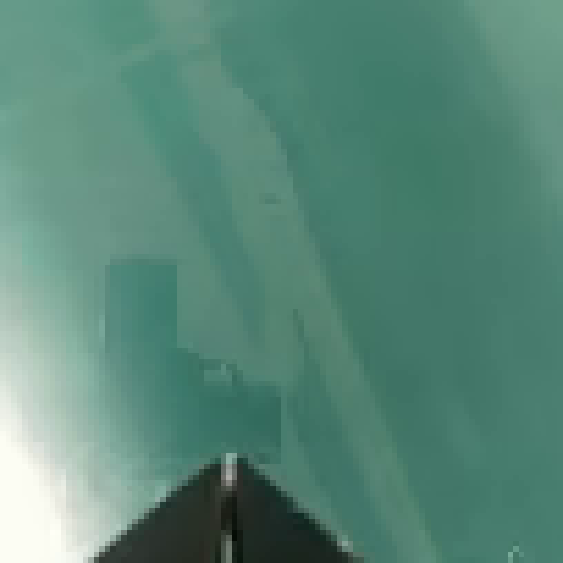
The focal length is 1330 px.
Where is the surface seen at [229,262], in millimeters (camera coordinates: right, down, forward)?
(-15, -6, 378)

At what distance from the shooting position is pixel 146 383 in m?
0.377

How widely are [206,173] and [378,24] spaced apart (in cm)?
6.5

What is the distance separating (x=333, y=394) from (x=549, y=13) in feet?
0.412

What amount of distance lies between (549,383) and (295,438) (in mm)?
73

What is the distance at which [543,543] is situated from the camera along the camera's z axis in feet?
1.226

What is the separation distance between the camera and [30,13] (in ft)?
1.275

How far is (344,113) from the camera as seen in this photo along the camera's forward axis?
38.1 cm

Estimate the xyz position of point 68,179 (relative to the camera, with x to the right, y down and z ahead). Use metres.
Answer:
(-0.061, -0.030, 0.382)

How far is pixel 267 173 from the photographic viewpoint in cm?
38.1

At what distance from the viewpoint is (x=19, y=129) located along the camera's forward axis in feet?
1.258

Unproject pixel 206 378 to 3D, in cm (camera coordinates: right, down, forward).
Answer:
(-2.1, 2.8, 37.7)

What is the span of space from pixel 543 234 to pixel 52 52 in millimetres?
151

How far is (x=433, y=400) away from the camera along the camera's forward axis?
1.229 ft

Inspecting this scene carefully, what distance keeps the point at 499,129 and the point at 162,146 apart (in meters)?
0.096

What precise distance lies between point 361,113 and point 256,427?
9.5 centimetres

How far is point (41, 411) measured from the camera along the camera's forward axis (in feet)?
1.237

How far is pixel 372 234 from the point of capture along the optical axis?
378 mm
